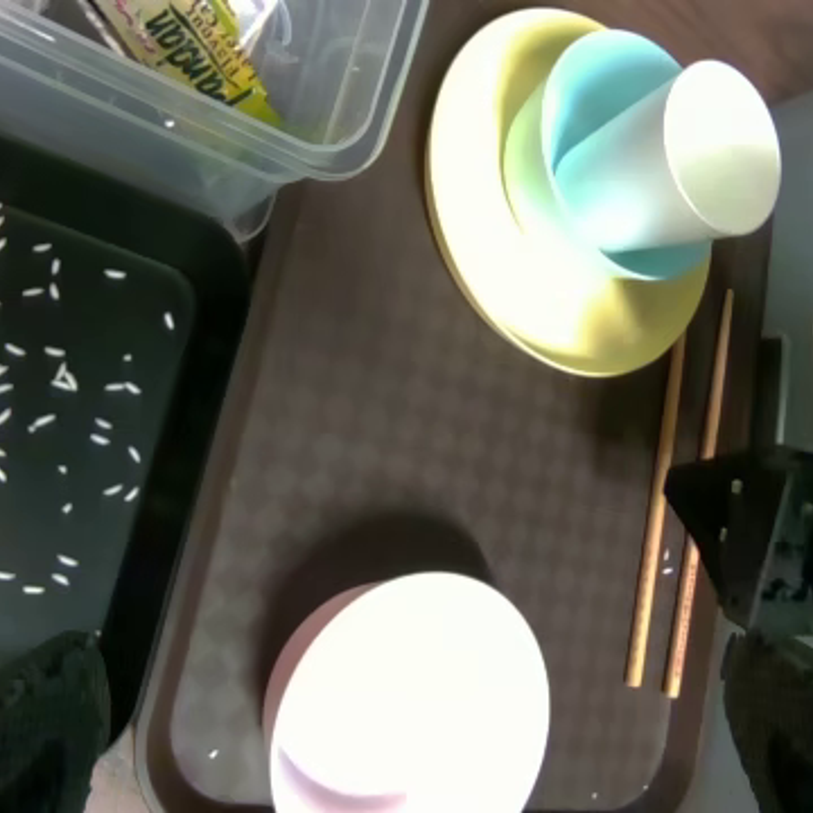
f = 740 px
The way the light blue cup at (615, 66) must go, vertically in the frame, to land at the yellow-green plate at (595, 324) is down.
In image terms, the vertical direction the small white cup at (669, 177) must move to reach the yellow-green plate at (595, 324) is down.
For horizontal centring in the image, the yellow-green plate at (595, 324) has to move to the left.
